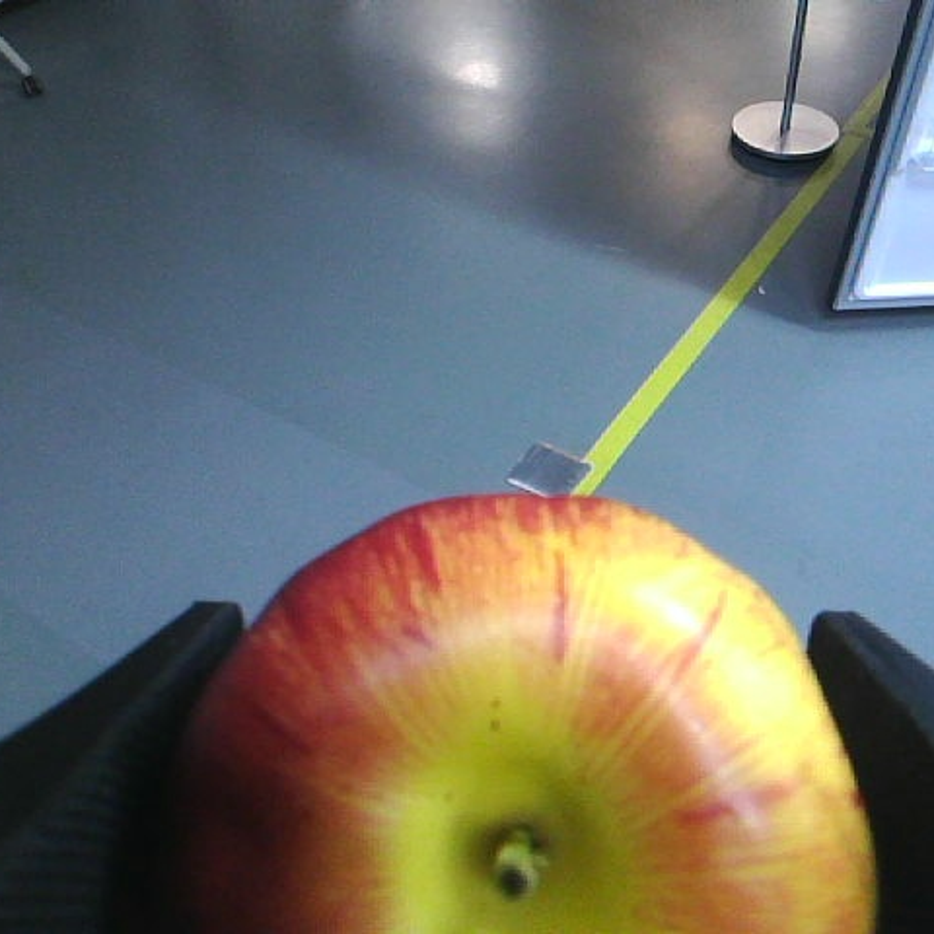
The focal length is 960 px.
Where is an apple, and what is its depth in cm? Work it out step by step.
Location: (518, 711)
Edge pixels: (193, 714), (827, 714)
Size in the image = 827 − 193 = 634 px
True size ≈ 6.3 cm
Distance = focal length × true size ÷ size in the image = 960 × 6.3 ÷ 634 = 9.5 cm
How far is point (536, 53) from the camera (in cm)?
291.7
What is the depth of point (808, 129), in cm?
250.4
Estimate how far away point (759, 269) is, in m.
2.13
